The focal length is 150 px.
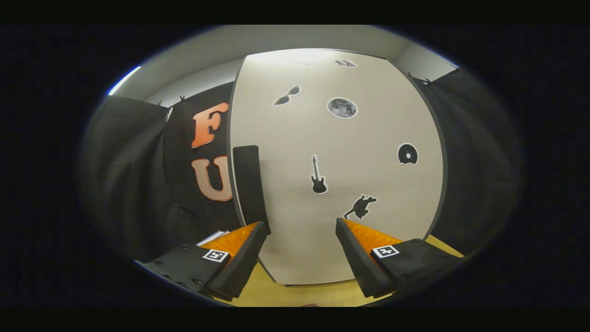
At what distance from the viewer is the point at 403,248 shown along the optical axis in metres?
0.068

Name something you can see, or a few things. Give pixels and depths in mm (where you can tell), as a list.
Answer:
- pale cabinet door [350,152]: 221 mm
- tall dark handle [250,182]

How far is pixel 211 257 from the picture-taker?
2.62 inches

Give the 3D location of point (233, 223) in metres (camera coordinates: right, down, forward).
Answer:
(-0.365, 0.338, 0.757)

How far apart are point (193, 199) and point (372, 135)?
100.7cm

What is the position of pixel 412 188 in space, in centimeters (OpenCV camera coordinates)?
(20.9, 3.4, 21.8)

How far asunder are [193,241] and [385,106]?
3.941 feet

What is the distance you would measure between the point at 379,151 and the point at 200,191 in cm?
92.8

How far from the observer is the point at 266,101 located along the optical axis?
0.733ft

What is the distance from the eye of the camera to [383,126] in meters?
0.216

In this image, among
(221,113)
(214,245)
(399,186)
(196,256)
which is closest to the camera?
(196,256)

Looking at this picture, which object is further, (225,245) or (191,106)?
(191,106)

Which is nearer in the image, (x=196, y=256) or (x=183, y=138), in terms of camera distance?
(x=196, y=256)

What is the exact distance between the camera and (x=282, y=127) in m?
0.224

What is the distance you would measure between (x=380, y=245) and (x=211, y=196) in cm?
88.5

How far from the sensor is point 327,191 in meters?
0.225

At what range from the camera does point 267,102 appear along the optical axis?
22.3cm

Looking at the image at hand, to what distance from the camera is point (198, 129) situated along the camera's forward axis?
764 millimetres
